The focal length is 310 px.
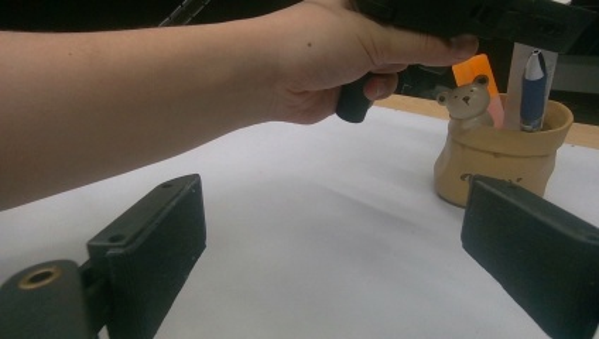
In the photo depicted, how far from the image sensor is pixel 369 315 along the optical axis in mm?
192

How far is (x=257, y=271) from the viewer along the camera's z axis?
0.232m

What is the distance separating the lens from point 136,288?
0.062 m

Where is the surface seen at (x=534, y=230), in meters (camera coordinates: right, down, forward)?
(0.056, 0.015, 0.072)

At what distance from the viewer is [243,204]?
30.4cm

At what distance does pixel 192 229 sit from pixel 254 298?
0.479ft

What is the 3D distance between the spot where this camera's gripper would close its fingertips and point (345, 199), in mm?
180

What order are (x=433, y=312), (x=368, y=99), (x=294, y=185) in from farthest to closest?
(x=294, y=185) → (x=368, y=99) → (x=433, y=312)

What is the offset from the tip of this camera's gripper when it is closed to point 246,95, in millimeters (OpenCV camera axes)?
(-41, -51, 72)

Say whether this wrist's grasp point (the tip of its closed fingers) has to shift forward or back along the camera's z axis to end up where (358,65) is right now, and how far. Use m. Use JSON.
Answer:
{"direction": "forward", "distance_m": 0.067}

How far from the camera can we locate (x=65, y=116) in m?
0.155

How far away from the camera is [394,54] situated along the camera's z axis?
0.177 metres

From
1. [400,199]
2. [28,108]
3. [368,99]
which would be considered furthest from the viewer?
[400,199]

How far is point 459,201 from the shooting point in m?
0.253

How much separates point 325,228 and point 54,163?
190 millimetres

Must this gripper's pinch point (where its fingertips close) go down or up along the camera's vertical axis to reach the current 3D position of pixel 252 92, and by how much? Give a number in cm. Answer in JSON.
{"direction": "up", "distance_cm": 5.3}

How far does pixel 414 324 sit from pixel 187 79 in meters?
0.193

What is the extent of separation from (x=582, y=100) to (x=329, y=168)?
1.975 m

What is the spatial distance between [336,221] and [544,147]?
0.517 ft

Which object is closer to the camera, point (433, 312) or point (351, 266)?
point (433, 312)

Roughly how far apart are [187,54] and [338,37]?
3.27 inches

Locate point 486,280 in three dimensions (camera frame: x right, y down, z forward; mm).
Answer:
(122, 73, 200)

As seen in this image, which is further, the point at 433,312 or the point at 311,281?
the point at 311,281

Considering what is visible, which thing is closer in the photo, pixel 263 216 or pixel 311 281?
pixel 311 281

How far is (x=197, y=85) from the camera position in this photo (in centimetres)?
17.0

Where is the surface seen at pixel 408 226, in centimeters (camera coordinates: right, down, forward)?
(8.9, 4.7, 24.9)

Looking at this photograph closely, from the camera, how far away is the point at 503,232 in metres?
0.081
